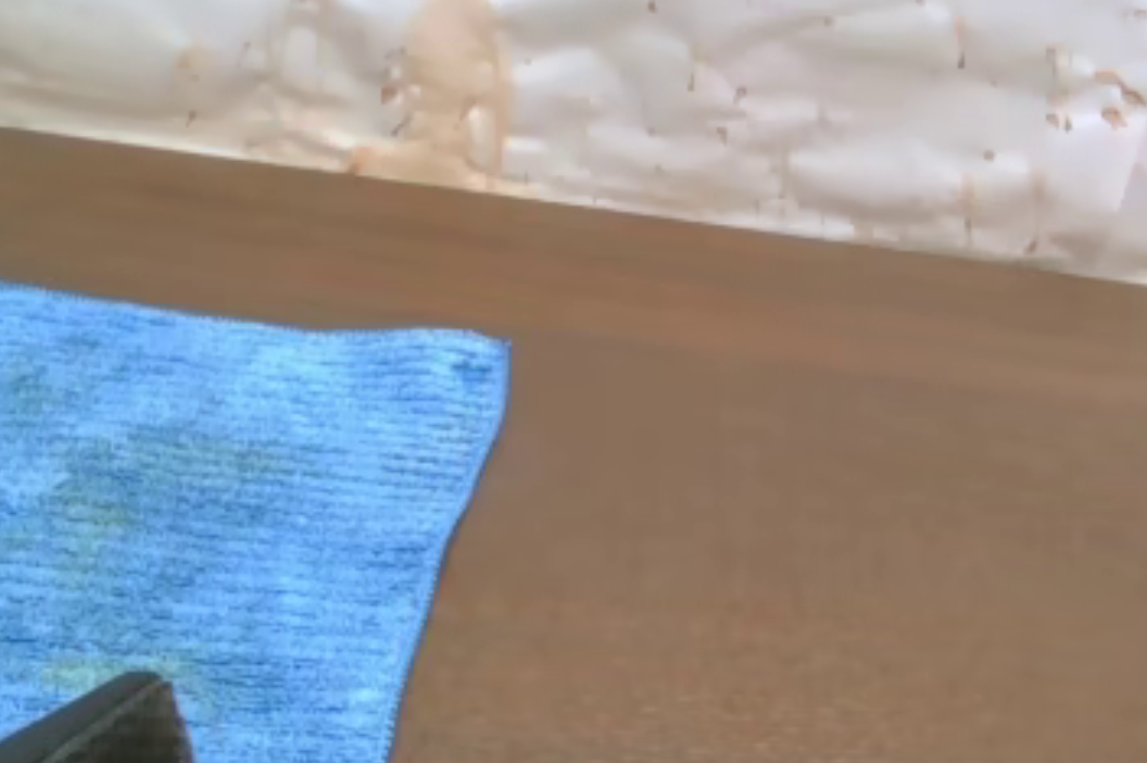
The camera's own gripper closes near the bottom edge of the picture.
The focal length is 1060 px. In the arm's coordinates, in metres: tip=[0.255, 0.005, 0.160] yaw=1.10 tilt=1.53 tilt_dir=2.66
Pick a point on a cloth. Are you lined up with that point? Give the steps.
Cloth: at (17, 490)
Spot straight below the gripper: below the image
Gap right in the image ~ -0.209 m
Gap up in the image ~ 0.202 m
Image right, in the arm's axes = (cos(yaw), sin(yaw)) = (cos(1.10), sin(1.10)) = (0.454, 0.891)
Image up, in the arm's axes = (-sin(yaw), cos(yaw)) = (-0.891, 0.454)
Move = gap right * image right + gap up * image up = -0.209 * (0.454, 0.891) + 0.202 * (-0.891, 0.454) = (-0.275, -0.095) m
Target = tip + move = (0.255, 0.005) + (-0.275, -0.095) = (-0.020, -0.090) m
Length of the move = sqrt((-0.275)**2 + (-0.095)**2) = 0.291 m
Lined up (within 0.02 m)? 0.291 >= 0.02, so no
